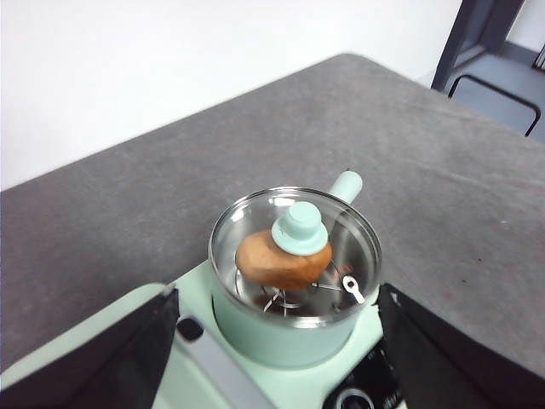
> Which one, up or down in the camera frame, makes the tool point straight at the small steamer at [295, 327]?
down
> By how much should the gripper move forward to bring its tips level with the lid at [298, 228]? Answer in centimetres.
19.5
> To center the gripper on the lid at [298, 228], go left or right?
right
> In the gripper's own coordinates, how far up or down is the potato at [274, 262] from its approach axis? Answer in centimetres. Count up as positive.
-10.1
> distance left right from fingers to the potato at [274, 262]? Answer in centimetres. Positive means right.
-0.5
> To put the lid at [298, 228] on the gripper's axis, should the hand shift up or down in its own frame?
down
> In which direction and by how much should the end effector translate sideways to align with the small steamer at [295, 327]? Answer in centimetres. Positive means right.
1.1
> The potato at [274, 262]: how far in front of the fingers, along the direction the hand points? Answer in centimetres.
20.5
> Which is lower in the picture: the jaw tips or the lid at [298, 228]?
the jaw tips
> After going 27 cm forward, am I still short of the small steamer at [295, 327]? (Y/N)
N
